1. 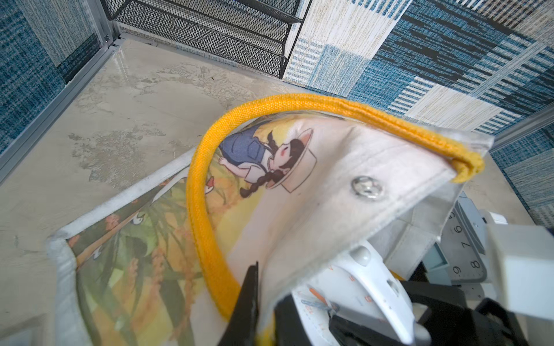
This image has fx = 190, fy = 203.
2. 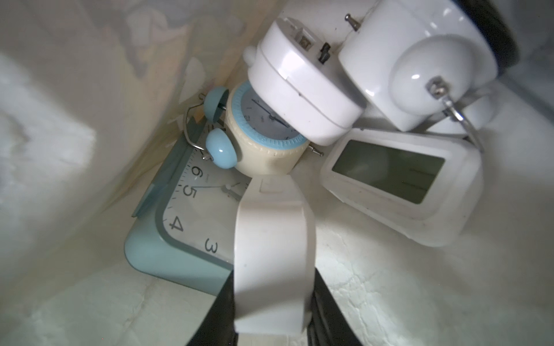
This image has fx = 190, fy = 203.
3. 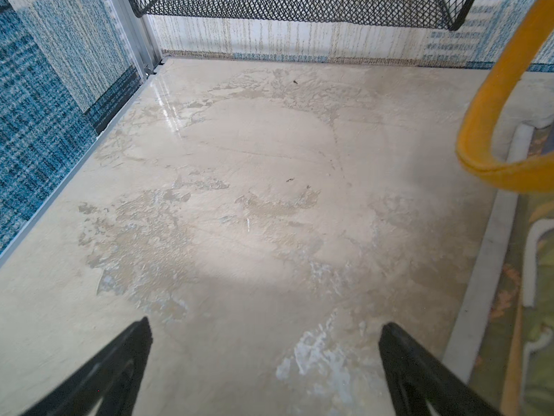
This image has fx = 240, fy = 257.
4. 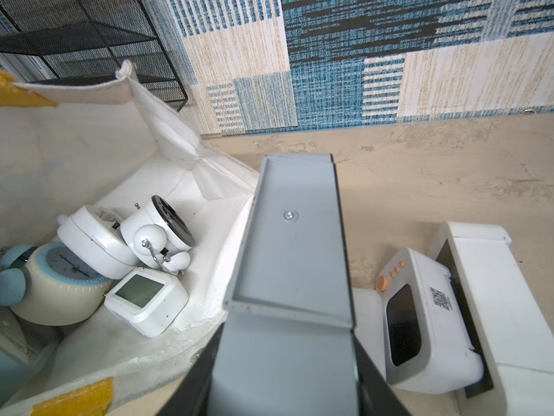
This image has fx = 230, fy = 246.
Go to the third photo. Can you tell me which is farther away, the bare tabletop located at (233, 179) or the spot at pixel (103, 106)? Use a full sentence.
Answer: Of the bare tabletop located at (233, 179) and the spot at pixel (103, 106), the one sitting further away is the spot at pixel (103, 106).
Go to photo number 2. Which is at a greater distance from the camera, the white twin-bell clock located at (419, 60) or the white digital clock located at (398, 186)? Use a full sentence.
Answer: Between the white twin-bell clock located at (419, 60) and the white digital clock located at (398, 186), the one lying at greater depth is the white digital clock.
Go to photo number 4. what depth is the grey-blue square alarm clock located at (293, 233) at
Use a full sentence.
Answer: The grey-blue square alarm clock located at (293, 233) is at a depth of 9.6 cm.
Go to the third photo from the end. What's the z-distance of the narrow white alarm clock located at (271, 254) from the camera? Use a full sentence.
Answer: The estimated depth of the narrow white alarm clock located at (271, 254) from the camera is 6.9 cm.
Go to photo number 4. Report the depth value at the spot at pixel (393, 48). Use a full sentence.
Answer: Seen from the camera, the spot at pixel (393, 48) lies at a depth of 41.0 cm.
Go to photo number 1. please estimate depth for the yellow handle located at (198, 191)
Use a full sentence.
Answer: The range from the camera to the yellow handle located at (198, 191) is 14.4 cm.
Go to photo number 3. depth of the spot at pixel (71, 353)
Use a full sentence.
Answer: The spot at pixel (71, 353) has a depth from the camera of 14.8 cm.
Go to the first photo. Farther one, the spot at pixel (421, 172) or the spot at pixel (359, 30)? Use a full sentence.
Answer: Measured from the camera, the farther of the spot at pixel (421, 172) and the spot at pixel (359, 30) is the spot at pixel (359, 30).
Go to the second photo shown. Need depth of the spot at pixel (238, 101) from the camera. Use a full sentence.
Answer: The distance between the lens and the spot at pixel (238, 101) is 15.7 cm.
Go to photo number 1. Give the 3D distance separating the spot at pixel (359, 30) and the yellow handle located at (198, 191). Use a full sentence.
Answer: The distance from the spot at pixel (359, 30) to the yellow handle located at (198, 191) is 51.2 cm.
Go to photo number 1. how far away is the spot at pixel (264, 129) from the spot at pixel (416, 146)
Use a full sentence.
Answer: The spot at pixel (416, 146) and the spot at pixel (264, 129) are 11.4 cm apart.
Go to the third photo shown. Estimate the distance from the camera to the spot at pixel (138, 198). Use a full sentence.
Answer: The z-distance from the camera to the spot at pixel (138, 198) is 21.7 cm.
